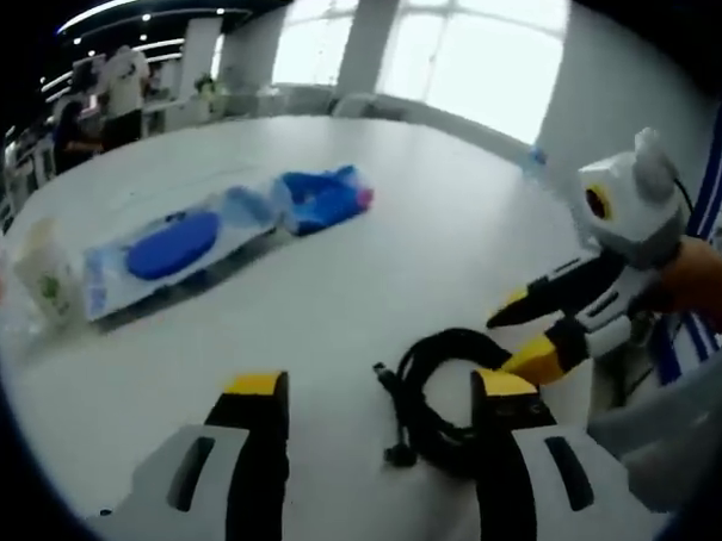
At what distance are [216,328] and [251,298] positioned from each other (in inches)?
1.45

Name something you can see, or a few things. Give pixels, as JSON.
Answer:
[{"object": "cup", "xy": [48, 273]}, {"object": "cable", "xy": [445, 386]}]

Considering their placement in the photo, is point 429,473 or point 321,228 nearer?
point 429,473

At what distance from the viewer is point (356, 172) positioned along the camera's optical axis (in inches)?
13.01

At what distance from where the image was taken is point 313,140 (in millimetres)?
591

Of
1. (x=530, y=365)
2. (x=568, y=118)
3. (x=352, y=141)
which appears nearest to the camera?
(x=530, y=365)

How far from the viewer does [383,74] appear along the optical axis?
205.2 cm

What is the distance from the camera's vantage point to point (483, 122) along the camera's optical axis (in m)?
1.700

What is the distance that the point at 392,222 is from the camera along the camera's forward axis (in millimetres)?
309

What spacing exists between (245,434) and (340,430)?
70 millimetres

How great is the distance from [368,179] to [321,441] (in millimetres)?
394

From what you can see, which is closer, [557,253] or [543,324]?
[543,324]

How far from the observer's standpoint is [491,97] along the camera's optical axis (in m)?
1.544

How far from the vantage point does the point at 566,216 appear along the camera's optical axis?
0.637m

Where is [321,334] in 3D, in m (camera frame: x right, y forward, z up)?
(-0.027, 0.168, -0.043)

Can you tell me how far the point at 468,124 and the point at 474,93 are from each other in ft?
1.010

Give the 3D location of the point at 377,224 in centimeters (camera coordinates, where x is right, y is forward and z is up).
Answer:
(2.0, 29.8, 5.5)

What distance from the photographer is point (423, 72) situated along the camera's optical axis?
71.66 inches
